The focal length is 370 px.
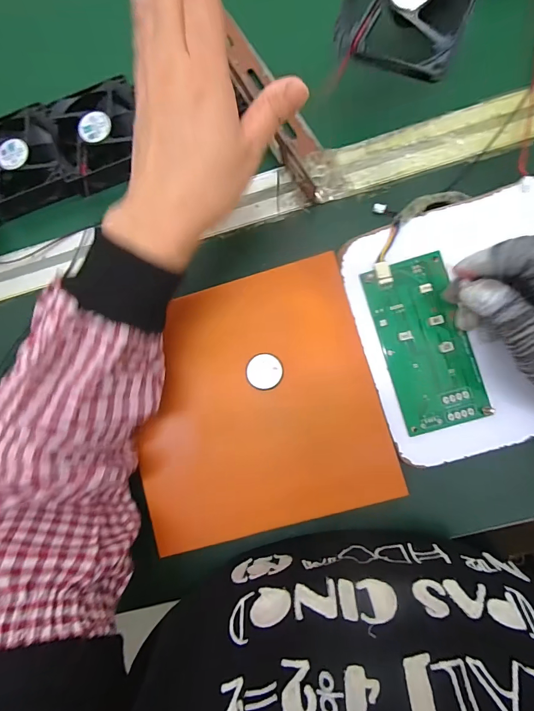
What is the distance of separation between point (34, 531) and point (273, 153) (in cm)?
34.0

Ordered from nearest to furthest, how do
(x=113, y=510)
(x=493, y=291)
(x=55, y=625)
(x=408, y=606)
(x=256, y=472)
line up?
(x=55, y=625) → (x=408, y=606) → (x=493, y=291) → (x=113, y=510) → (x=256, y=472)

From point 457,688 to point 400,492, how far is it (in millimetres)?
117

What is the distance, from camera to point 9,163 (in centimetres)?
33.9

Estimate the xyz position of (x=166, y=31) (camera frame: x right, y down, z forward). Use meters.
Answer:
(-0.054, -0.174, 0.207)

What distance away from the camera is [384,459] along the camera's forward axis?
28.2 cm

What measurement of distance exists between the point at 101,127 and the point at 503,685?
47.5cm

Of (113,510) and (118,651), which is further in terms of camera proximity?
(113,510)

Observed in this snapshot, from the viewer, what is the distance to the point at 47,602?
0.189 meters

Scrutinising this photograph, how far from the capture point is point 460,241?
0.301 metres

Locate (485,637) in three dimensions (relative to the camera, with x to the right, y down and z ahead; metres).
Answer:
(0.117, 0.152, 0.190)

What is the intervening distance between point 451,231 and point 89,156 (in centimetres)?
31.8

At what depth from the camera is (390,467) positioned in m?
0.280

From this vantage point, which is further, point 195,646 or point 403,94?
point 403,94

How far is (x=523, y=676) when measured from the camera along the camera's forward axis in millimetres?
172

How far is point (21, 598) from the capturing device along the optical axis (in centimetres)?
18.6

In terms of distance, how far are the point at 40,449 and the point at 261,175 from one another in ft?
0.908

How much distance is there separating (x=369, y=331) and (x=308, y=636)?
0.211 m

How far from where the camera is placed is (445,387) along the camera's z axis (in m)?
0.285

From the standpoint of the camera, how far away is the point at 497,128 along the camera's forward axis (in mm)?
321

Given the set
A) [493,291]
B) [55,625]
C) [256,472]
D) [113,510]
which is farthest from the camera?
[256,472]

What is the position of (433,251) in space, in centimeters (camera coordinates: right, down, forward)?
(13.3, -8.2, 29.8)

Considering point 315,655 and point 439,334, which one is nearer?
point 315,655
